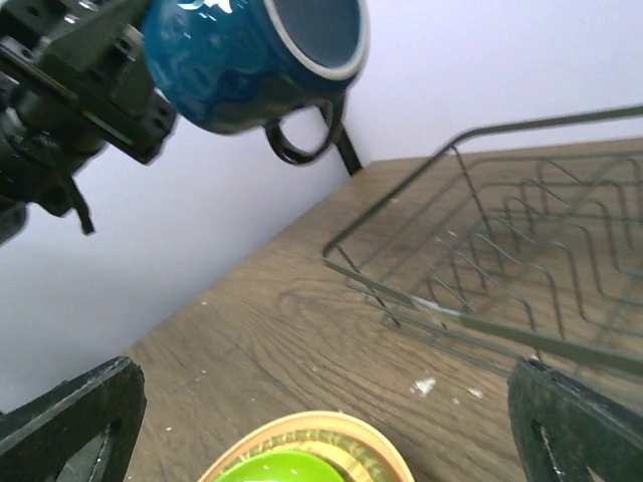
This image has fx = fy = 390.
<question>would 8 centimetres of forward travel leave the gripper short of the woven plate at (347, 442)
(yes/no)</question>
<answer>yes</answer>
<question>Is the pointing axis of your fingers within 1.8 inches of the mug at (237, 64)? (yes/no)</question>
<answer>no</answer>
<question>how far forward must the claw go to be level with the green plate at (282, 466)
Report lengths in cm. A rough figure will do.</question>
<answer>about 12 centimetres</answer>
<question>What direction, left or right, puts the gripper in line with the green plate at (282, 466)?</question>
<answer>left</answer>
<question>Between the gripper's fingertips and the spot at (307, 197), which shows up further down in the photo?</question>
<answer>the gripper's fingertips</answer>
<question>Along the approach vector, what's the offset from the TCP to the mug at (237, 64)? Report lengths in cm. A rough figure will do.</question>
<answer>about 12 centimetres</answer>
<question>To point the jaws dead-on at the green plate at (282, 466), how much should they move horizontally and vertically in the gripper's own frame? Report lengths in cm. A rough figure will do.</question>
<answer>left 3 centimetres, down 20 centimetres</answer>
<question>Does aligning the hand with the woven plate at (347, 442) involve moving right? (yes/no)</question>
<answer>yes</answer>
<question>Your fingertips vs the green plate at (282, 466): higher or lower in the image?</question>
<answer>higher</answer>
